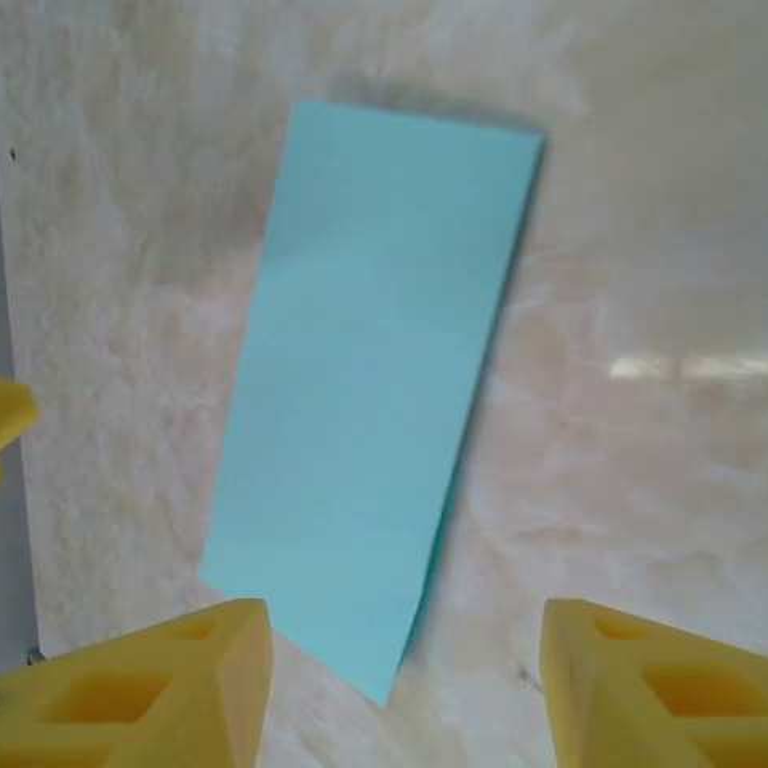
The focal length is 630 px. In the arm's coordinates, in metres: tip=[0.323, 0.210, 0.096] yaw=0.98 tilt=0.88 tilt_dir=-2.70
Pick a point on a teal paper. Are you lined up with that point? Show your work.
Teal paper: at (397, 208)
Going straight down, the gripper lands at: (666, 521)
Error right in the image ~ -0.090 m
Error up in the image ~ 0.090 m
Image right, in the arm's axes = (cos(yaw), sin(yaw)) = (cos(0.98), sin(0.98)) = (0.557, 0.830)
Image up, in the arm's axes = (-sin(yaw), cos(yaw)) = (-0.830, 0.557)
Move = error right * image right + error up * image up = -0.090 * (0.557, 0.830) + 0.090 * (-0.830, 0.557) = (-0.125, -0.025) m
Goal = tip + move = (0.323, 0.210) + (-0.125, -0.025) = (0.198, 0.185) m
Distance to move = sqrt((-0.125)**2 + (-0.025)**2) = 0.127 m
Lined up (within 0.02 m)? 0.127 >= 0.02, so no
